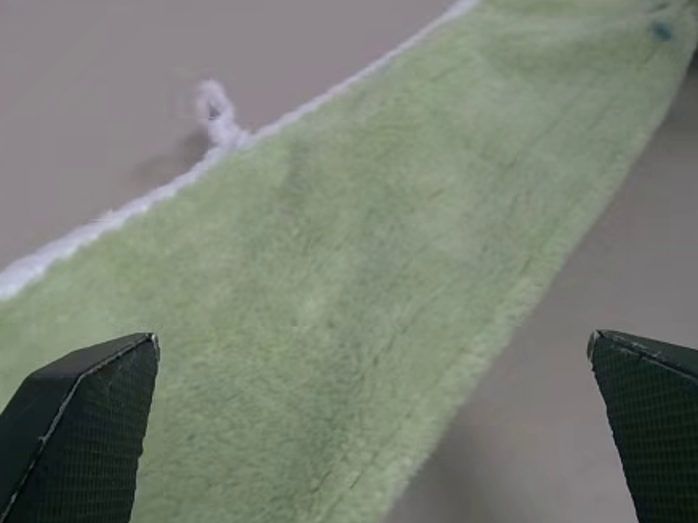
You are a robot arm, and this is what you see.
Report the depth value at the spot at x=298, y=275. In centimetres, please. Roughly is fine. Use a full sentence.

From the viewpoint of this photo, the spot at x=298, y=275 is 17 centimetres away.

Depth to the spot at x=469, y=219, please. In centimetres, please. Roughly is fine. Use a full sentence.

Measured from the camera, the spot at x=469, y=219 is 19 centimetres away.

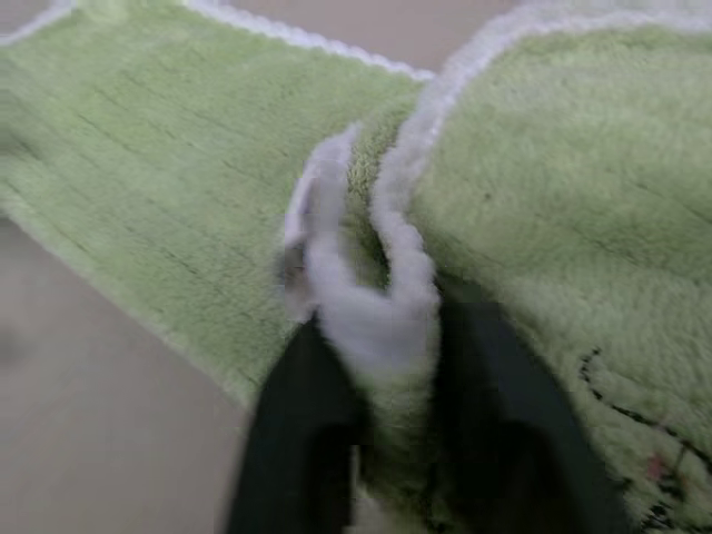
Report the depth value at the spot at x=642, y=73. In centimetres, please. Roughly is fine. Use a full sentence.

From the viewpoint of this photo, the spot at x=642, y=73 is 9 centimetres away.

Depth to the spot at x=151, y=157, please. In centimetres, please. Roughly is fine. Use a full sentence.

Measured from the camera, the spot at x=151, y=157 is 14 centimetres away.

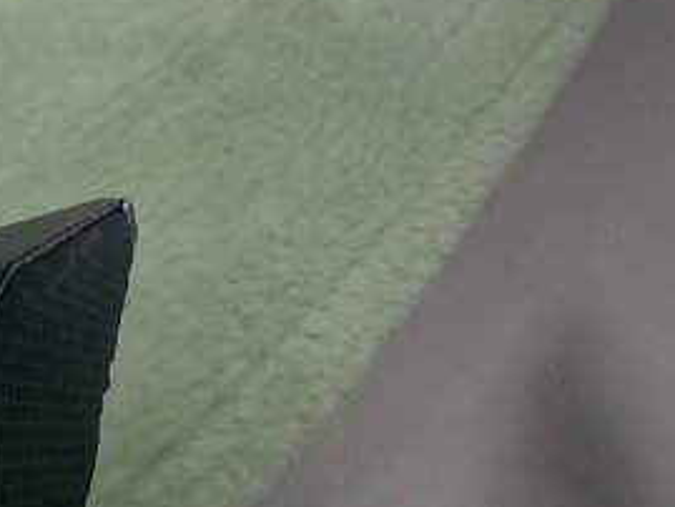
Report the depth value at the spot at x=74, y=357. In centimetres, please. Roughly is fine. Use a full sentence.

From the viewpoint of this photo, the spot at x=74, y=357 is 9 centimetres away.

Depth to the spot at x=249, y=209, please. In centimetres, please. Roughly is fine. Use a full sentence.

Measured from the camera, the spot at x=249, y=209 is 15 centimetres away.

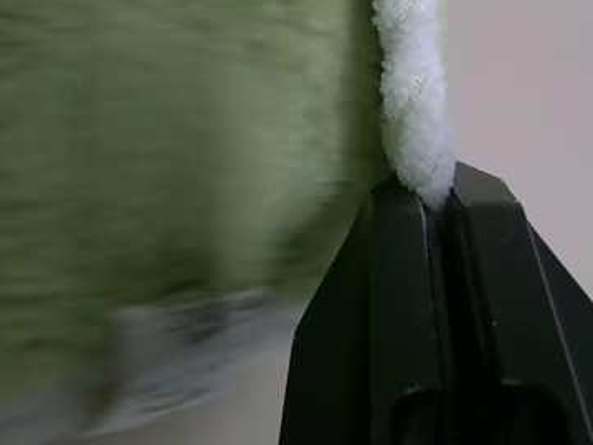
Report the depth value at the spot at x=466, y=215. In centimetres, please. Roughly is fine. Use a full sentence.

From the viewpoint of this photo, the spot at x=466, y=215 is 7 centimetres away.

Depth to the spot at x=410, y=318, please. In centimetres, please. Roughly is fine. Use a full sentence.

Measured from the camera, the spot at x=410, y=318 is 6 centimetres away.

